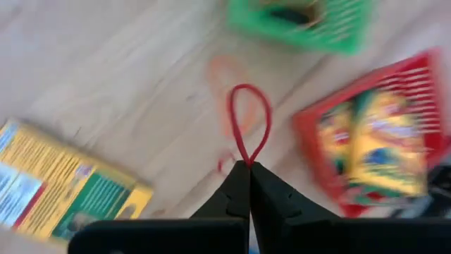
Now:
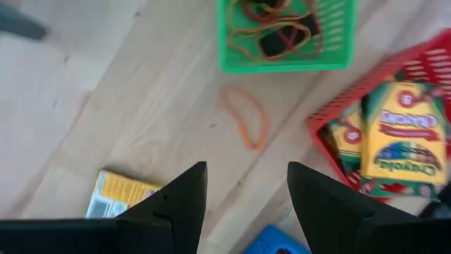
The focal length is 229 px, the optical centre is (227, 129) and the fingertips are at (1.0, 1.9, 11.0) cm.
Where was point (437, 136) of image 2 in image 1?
[412, 148]
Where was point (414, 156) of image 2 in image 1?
[393, 164]
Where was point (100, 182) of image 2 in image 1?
[3, 138]
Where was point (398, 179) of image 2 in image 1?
[379, 186]
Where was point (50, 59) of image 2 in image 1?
out of view
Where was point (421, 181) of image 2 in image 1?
[398, 190]
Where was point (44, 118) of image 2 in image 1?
out of view
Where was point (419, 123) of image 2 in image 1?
[399, 132]
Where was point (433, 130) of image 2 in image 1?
[409, 142]
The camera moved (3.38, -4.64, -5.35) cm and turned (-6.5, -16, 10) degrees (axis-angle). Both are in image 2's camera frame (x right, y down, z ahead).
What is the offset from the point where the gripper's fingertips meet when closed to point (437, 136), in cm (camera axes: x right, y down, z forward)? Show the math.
Same point in image 1: (412, 148)
Lens distortion: small
Without the rotation = (412, 148) rotated by (6.5, 16, -10) degrees = (553, 73)
Disparity in x = 553 - 437 = 116 px
Pixels from centre = 553 - 227 = 326 px
Depth = (focal length * move right - pixels from centre * move ahead) / disparity = (229 * 3.38 - 326 * (-5.35)) / 116 = (774.02 - (-1744.1)) / 116 = 2518.12 / 116 = 21.7 cm
Right of the camera ~ 20.2 cm
Down from the camera ~ 0.7 cm
Offset = (right, down, depth) - fingertips = (20.2, 0.7, 21.7) - (1.0, 1.9, 11.0) = (19.2, -1.2, 10.7) cm
Between the fingers? no
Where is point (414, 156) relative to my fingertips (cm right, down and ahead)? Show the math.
Same point in image 1: (393, 164)
Lens distortion: small
Without the rotation = (393, 164) rotated by (6.5, 16, -10) degrees = (521, 99)
Disparity in x = 521 - 414 = 107 px
Pixels from centre = 521 - 227 = 294 px
Depth = (focal length * move right - pixels from centre * move ahead) / disparity = (229 * 3.38 - 294 * (-5.35)) / 107 = (774.02 - (-1572.9)) / 107 = 2346.92 / 107 = 21.9 cm
Right of the camera ~ 18.1 cm
Down from the camera ~ 2.6 cm
Offset = (right, down, depth) - fingertips = (18.1, 2.6, 21.9) - (1.0, 1.9, 11.0) = (17.1, 0.7, 10.9) cm
Between the fingers? no
